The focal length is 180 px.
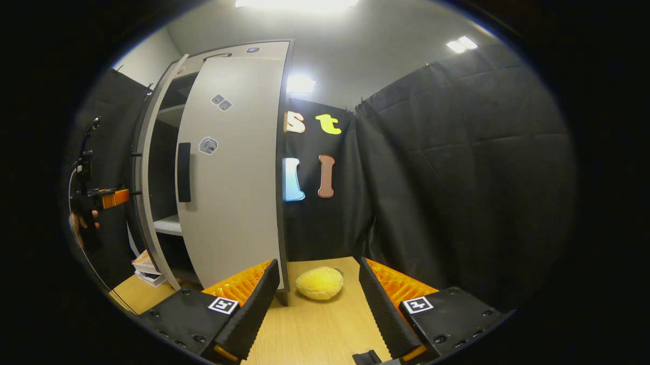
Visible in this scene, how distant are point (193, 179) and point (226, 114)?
0.190m

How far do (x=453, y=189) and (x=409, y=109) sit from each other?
1.902ft

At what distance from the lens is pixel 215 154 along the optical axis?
0.325 metres

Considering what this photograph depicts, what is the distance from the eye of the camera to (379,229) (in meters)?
1.088

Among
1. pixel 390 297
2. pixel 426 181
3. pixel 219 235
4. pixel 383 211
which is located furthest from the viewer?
pixel 383 211

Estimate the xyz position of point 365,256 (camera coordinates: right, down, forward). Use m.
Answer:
(0.312, 0.628, 1.142)

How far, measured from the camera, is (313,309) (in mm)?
483

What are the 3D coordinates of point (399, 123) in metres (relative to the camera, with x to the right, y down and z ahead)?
(0.475, -0.429, 0.951)

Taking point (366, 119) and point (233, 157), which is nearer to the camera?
point (233, 157)

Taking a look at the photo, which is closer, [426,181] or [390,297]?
[390,297]

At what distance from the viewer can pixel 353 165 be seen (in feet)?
4.234

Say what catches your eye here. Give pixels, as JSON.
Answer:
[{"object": "pale wooden table", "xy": [318, 324]}]

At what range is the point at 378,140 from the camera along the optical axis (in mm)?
1167

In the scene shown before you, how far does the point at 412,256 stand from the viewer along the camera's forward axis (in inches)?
32.10

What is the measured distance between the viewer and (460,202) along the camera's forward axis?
607 mm

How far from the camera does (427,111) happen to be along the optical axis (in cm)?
73.5

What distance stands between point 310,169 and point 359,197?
429mm

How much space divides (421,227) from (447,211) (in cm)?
20.1
